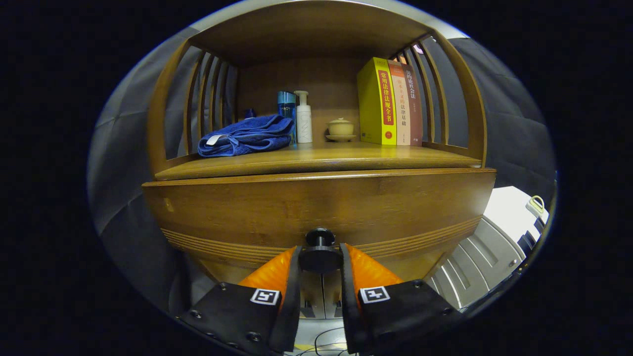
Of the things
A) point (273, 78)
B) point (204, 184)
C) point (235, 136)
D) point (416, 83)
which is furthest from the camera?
point (273, 78)

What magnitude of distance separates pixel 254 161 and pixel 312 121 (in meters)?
0.365

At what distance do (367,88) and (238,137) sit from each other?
0.364 m

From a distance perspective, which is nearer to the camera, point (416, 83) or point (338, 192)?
point (338, 192)

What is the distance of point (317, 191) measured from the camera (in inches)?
5.74

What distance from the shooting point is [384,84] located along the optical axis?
0.960 feet

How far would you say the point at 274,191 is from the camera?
0.474 feet

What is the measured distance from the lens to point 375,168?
0.163 metres

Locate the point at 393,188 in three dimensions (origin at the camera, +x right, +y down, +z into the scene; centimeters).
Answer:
(7.2, 0.5, 14.9)

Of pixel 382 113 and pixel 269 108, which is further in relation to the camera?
pixel 269 108

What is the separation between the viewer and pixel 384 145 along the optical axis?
323 mm

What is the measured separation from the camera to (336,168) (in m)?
0.161

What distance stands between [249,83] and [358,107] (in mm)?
390

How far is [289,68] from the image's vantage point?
406mm

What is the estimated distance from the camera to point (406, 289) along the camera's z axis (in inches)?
2.38

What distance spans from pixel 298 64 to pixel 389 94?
0.346m

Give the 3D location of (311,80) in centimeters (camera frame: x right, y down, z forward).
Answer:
(-3.0, -39.4, 42.7)

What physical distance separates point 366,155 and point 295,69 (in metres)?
0.487

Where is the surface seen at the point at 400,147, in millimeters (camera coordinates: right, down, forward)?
(168, -91, 304)

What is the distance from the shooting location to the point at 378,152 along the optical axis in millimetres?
213

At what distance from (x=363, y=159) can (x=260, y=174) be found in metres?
0.109

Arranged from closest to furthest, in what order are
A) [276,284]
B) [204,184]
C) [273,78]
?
[276,284]
[204,184]
[273,78]
